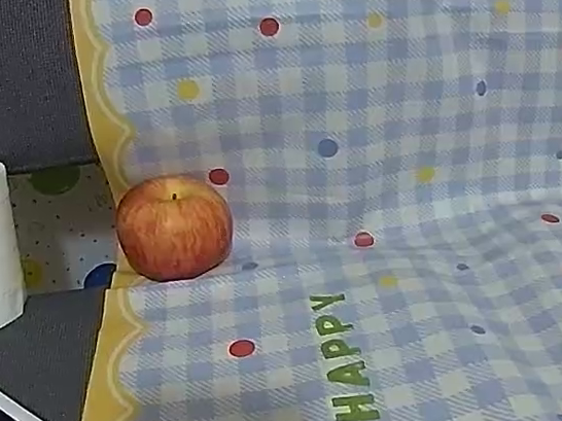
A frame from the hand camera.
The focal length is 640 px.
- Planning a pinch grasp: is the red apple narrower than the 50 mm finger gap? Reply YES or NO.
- NO
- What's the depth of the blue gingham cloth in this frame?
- ~409 mm
